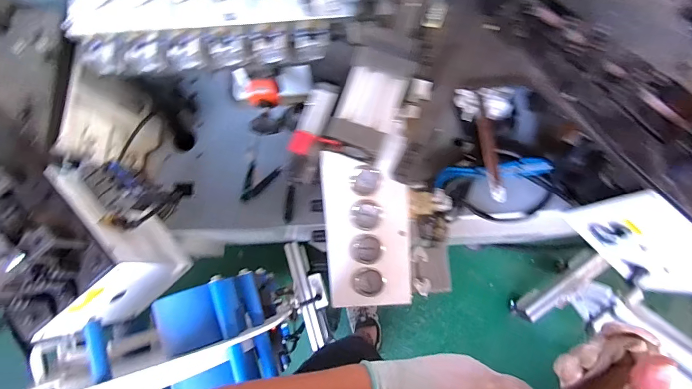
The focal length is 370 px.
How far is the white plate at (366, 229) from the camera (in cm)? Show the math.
Endpoints: (353, 158), (363, 306)
Physical size: about 27.7 cm
Size in pixels = sqrt((363 - 353)^2 + (306 - 158)^2) = 148 px
Distance from the camera = focal length * physical size / size in pixels = 370 * 27.7 / 148 = 69.2 cm
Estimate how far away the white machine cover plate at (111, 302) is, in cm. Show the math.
Endpoints: (31, 342), (190, 264)
Physical size: about 30.0 cm
Size in pixels = sqrt((190 - 31)^2 + (342 - 264)^2) = 177 px
Distance from the camera = focal length * physical size / size in pixels = 370 * 30.0 / 177 = 62.7 cm
